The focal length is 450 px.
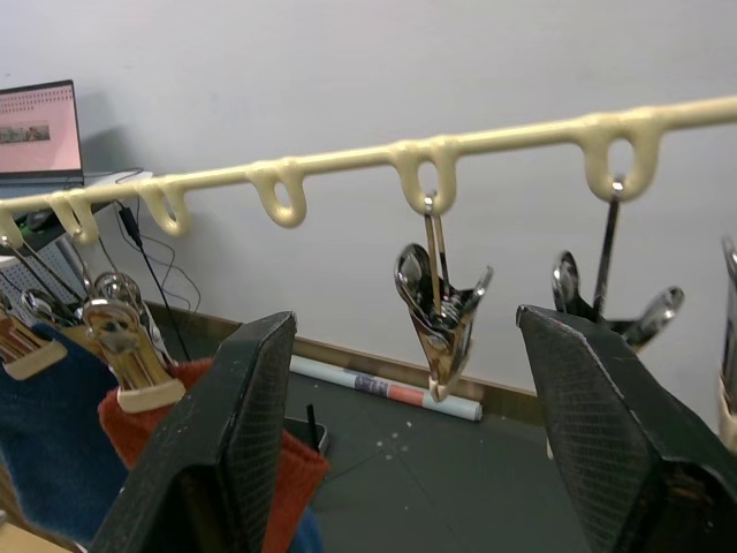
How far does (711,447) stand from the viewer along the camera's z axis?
0.198ft

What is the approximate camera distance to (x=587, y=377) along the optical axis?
7.5 cm

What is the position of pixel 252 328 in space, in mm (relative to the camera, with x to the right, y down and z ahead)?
(-24, 12, 94)

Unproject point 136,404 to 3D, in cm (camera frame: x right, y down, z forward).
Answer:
(-9.2, 5.2, 17.5)

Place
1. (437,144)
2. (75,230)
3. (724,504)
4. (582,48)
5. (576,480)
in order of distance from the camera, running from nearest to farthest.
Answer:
(724,504)
(576,480)
(437,144)
(75,230)
(582,48)

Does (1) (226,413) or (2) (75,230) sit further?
(2) (75,230)

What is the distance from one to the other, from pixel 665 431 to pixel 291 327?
0.076 meters

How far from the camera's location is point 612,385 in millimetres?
68

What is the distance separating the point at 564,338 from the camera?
8.5 centimetres

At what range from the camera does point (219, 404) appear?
69mm

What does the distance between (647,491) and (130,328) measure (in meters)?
0.162

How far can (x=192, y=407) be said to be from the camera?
7.0 cm

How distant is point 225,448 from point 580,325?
0.067 meters

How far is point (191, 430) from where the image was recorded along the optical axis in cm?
6.5

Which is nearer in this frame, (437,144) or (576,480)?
(576,480)

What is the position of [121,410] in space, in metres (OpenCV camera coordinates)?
(-0.100, 0.056, 0.179)

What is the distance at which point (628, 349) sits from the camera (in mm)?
77

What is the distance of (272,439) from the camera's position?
8.2 centimetres

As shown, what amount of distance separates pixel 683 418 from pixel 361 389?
1.162 m

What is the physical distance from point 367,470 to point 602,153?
986mm

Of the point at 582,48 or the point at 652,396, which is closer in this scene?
the point at 652,396

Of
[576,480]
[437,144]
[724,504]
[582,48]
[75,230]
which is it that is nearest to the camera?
[724,504]
